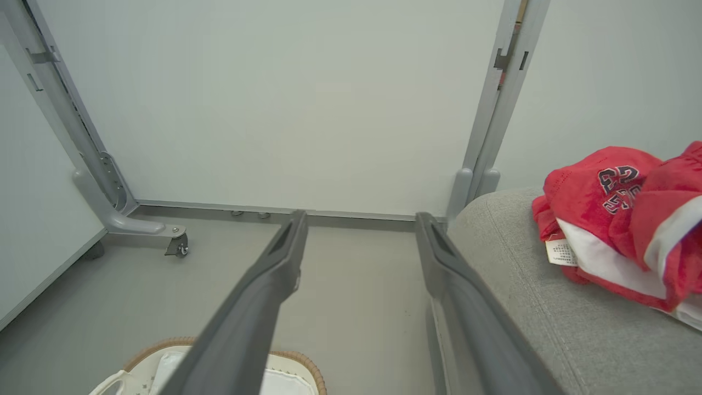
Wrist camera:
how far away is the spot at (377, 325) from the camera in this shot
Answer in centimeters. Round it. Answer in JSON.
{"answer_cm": 61}
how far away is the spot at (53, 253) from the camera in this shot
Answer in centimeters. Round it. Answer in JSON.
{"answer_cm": 59}
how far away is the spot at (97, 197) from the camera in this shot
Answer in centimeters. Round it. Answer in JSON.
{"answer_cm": 67}
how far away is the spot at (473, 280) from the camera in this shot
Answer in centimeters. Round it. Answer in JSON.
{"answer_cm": 8}
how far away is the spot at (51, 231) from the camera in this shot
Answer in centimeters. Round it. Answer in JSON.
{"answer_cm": 59}
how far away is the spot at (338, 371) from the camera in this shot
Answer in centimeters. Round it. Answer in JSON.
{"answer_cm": 53}
